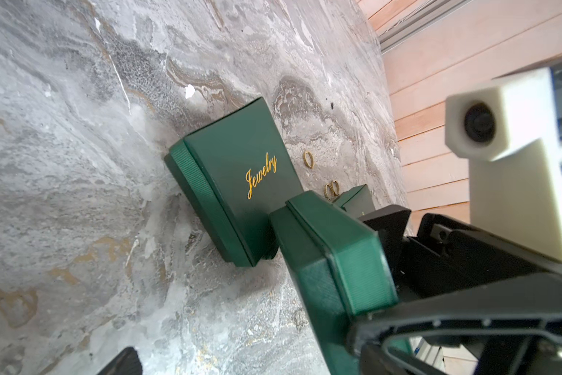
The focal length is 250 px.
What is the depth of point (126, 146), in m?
0.143
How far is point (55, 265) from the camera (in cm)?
11.2
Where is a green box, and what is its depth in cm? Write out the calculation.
Position in the image: (230, 164)
Opposite edges: (211, 123), (277, 251)
Span in pixels = √((277 − 211)² + (251 − 123)²) = 144 px
Physical span ≈ 8.9 cm
Distance = focal length × physical span ÷ span in pixels = 250 × 8.9 ÷ 144 = 15.5 cm
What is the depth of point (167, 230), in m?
0.153
